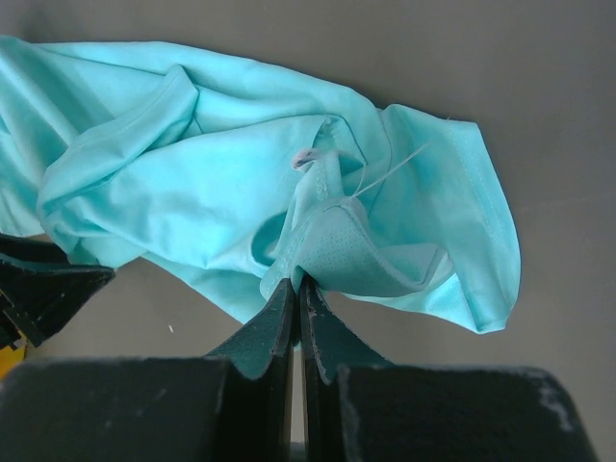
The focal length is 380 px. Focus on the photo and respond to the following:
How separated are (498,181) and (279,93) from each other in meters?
0.159

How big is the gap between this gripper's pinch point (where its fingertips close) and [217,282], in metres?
0.190

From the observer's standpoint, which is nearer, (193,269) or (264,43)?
(264,43)

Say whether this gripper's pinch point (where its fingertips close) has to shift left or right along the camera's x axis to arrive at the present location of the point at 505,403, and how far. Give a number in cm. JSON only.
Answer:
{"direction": "right", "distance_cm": 2.0}

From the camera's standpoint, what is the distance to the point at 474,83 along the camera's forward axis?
0.739 ft

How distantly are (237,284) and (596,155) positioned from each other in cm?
26.1

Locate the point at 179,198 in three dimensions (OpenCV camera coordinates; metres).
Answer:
(-0.104, -0.029, 0.305)

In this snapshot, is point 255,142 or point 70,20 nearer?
point 255,142

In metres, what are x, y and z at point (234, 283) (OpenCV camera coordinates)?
(-0.062, 0.042, 0.318)

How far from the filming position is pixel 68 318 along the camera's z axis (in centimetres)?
32.4

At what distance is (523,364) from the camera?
9.76 inches

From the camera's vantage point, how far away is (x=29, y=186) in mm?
354

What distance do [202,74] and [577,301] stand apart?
30.5cm

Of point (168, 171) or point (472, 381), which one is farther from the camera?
point (168, 171)

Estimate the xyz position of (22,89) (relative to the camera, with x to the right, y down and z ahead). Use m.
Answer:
(-0.248, -0.126, 0.324)

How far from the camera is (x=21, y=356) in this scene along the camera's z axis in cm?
51.1

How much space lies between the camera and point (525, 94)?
21.5 centimetres

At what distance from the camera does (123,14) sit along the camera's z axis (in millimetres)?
325

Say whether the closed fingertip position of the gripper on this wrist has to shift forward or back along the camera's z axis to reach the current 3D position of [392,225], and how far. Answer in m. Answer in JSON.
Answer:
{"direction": "forward", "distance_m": 0.106}

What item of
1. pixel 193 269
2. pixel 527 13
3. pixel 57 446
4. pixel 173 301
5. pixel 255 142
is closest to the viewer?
pixel 57 446

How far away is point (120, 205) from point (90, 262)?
80mm

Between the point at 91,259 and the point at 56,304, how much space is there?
0.053m

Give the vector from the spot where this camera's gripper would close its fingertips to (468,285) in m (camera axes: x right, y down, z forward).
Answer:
(0.104, 0.012, 0.086)

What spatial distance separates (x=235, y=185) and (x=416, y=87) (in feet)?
0.479

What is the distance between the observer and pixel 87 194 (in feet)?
1.012

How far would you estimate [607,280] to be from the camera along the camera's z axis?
0.218m

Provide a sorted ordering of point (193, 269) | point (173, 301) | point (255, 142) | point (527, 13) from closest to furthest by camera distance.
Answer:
1. point (527, 13)
2. point (255, 142)
3. point (193, 269)
4. point (173, 301)
